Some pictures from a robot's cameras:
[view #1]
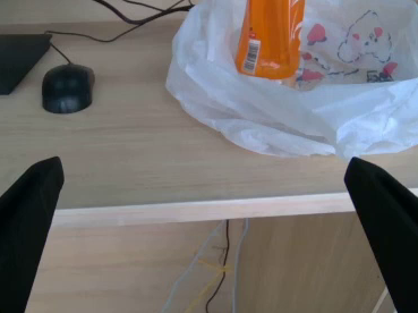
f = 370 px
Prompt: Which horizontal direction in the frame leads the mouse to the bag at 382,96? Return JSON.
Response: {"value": "right"}

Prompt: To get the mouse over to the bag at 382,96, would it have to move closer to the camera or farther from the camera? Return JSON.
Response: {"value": "closer"}

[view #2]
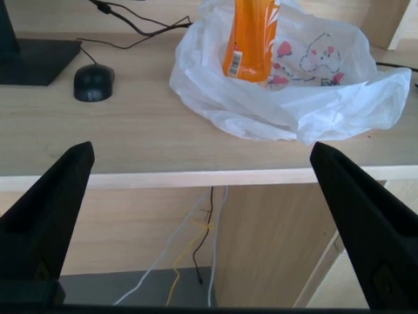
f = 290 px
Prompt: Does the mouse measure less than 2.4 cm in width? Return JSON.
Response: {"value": false}

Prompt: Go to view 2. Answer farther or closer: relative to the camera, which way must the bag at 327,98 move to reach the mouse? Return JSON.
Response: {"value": "farther"}

